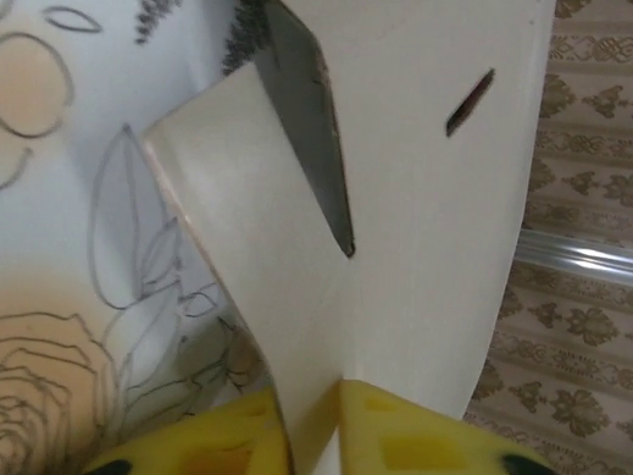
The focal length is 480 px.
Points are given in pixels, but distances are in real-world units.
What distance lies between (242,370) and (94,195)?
0.058 metres

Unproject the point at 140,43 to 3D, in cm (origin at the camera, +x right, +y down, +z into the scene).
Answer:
(-2.3, -2.5, 6.1)

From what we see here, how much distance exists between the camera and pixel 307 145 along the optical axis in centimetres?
9.5

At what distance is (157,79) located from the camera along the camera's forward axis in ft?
0.214

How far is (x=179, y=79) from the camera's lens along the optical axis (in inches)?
2.70

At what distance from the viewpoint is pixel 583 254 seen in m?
0.791

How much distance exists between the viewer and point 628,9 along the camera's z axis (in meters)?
0.517

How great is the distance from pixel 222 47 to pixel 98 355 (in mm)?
51

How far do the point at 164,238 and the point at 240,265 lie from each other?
0.041 ft

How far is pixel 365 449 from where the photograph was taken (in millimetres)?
66

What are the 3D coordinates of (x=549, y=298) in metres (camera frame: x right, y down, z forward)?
(0.379, 0.099, 0.778)

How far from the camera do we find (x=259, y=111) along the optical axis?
0.076 m

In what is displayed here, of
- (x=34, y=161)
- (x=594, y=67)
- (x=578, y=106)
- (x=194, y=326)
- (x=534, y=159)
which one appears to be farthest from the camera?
(x=534, y=159)

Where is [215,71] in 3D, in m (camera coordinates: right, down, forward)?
(-0.016, -0.026, 0.075)

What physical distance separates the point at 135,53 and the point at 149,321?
0.040 metres

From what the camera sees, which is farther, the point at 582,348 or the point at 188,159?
the point at 582,348

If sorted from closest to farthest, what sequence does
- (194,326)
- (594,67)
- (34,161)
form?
(34,161)
(194,326)
(594,67)

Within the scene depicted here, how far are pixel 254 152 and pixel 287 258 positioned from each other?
0.020m

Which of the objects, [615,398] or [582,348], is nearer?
[615,398]

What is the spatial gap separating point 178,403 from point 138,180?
4.3 cm

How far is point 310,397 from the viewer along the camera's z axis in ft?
0.300

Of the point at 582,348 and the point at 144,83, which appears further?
the point at 582,348

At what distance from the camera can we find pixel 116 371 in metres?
0.070
